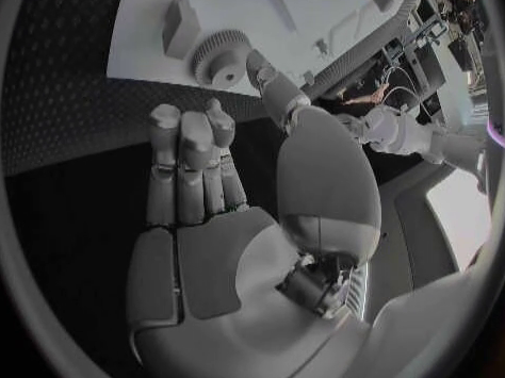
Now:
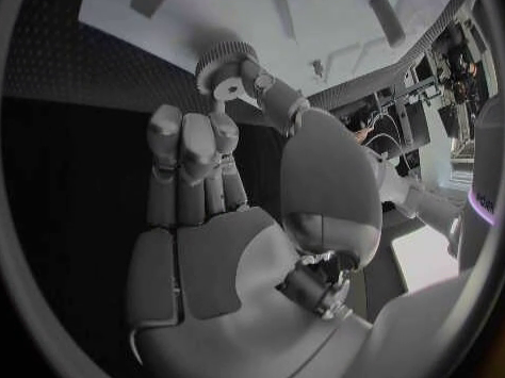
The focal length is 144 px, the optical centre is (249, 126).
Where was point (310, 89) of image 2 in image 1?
[318, 66]
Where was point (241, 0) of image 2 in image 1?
[246, 16]
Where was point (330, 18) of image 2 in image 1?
[324, 3]
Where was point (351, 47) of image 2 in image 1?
[348, 17]
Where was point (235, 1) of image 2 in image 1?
[242, 18]
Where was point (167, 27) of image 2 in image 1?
[187, 57]
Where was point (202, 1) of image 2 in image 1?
[215, 27]
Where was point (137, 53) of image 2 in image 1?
[163, 87]
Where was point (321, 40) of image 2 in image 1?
[320, 23]
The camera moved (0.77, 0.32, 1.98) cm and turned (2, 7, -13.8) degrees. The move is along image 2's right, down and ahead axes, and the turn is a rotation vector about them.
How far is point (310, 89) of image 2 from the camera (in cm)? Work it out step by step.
In image 1: (318, 66)
Lens distortion: too large to triangulate
Depth ≈ 31.0 cm
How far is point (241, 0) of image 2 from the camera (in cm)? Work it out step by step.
In image 1: (246, 16)
Lens distortion: too large to triangulate
Depth ≈ 8.8 cm
